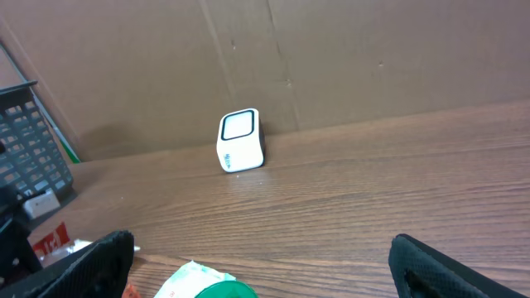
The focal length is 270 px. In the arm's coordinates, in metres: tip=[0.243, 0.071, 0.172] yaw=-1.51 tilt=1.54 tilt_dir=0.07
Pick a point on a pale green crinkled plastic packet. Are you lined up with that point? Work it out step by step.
Pale green crinkled plastic packet: at (194, 277)
Spot straight below the gripper: below the image
Offset right in the image ≈ -0.123 m
Offset up in the image ≈ 0.129 m
Image right, in the arm's axes = (cos(yaw), sin(yaw)) = (cos(-1.51), sin(-1.51)) = (0.061, -0.998)
Image up, in the arm's axes = (-sin(yaw), cos(yaw)) = (0.998, 0.061)
Move = offset right × image right + offset up × image up = -0.123 × (0.061, -0.998) + 0.129 × (0.998, 0.061) = (0.121, 0.131) m
Goal = tip + move = (0.243, 0.071) + (0.121, 0.131) = (0.364, 0.202) m
Distance to move = √(0.121² + 0.131²) = 0.178 m
Lined up (within 0.02 m)? 0.178 ≥ 0.02, so no
